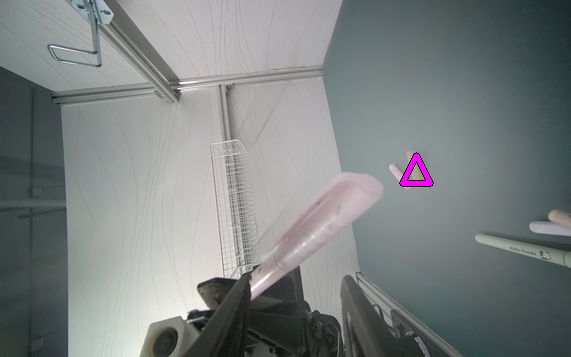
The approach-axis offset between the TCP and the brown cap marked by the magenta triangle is 0.232m.
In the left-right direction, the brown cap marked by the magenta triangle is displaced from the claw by 0.199m right.
